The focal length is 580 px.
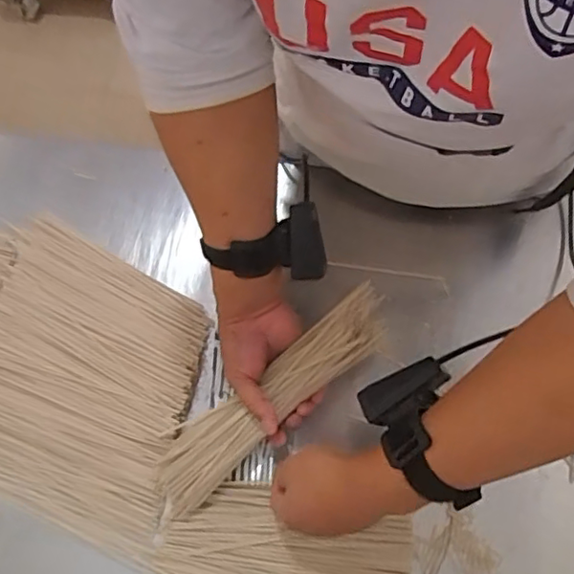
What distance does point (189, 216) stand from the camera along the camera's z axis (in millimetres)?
716

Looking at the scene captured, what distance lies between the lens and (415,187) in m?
0.619

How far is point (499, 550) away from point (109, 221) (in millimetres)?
565

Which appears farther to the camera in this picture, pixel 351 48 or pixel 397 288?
pixel 397 288

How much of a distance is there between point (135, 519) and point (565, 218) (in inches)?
22.89

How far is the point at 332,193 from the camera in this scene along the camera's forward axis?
76.9cm

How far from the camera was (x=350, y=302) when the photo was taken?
57.9 centimetres

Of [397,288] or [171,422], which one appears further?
[397,288]

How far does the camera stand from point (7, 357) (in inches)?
25.44

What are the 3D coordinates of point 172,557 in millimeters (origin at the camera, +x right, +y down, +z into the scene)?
(-112, 266, 575)

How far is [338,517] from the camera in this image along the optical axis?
1.546 ft

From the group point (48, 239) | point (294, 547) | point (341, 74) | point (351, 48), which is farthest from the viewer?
point (48, 239)

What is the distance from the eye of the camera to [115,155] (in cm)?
75.0

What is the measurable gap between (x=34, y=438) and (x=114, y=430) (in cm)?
8.7

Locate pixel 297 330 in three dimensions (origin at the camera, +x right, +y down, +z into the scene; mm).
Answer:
(10, 44, 589)

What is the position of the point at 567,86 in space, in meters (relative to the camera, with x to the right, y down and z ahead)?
(0.145, -0.104, 0.302)

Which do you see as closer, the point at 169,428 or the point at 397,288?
the point at 169,428

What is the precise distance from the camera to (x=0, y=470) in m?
0.620

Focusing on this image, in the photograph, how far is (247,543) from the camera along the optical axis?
583 millimetres

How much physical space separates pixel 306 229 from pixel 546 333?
0.806ft

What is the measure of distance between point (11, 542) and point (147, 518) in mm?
146

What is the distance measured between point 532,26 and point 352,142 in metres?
0.361

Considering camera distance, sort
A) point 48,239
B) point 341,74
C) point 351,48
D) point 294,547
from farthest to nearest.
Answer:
1. point 48,239
2. point 294,547
3. point 341,74
4. point 351,48
